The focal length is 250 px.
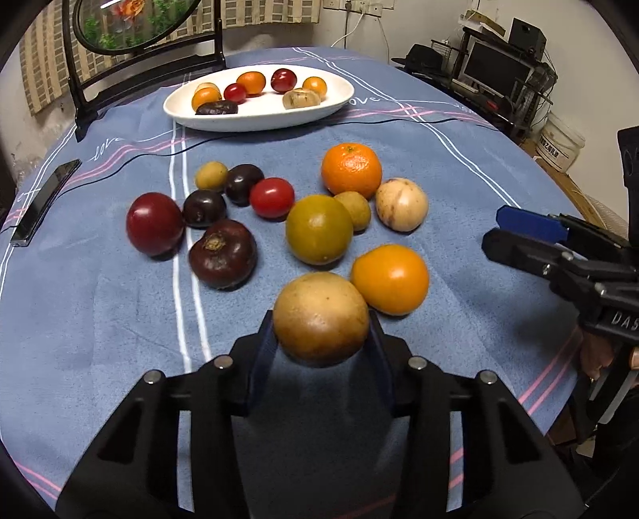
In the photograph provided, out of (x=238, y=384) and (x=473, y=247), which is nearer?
(x=238, y=384)

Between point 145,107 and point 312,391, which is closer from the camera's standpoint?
point 312,391

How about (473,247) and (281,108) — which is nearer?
(473,247)

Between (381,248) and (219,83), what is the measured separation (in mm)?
379

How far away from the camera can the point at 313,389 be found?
10.7 centimetres

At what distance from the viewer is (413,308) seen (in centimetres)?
11.7

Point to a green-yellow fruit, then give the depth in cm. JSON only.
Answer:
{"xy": [320, 230], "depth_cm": 12.6}

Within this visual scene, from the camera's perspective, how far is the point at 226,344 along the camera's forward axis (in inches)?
4.59

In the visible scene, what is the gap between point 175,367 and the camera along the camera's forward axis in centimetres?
10.5

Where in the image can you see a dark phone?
[44, 200]

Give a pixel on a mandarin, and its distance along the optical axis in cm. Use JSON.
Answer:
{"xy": [352, 170], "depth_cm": 16.1}

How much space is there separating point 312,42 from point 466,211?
121.8cm

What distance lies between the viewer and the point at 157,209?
12.6 centimetres

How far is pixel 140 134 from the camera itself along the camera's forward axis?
0.800 ft

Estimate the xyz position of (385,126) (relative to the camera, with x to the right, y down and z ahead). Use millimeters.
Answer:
(80, -154, 263)

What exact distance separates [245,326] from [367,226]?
0.331 ft

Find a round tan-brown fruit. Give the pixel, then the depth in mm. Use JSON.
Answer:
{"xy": [320, 317], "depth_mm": 99}

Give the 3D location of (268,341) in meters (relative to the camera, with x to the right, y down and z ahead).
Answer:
(-0.021, 0.037, 0.097)

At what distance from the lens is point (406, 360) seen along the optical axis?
3.11 inches

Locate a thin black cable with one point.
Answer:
(394, 119)

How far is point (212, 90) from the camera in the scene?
0.23 metres

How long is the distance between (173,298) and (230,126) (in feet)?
0.55

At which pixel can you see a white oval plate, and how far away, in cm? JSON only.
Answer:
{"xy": [260, 120], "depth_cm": 20.1}
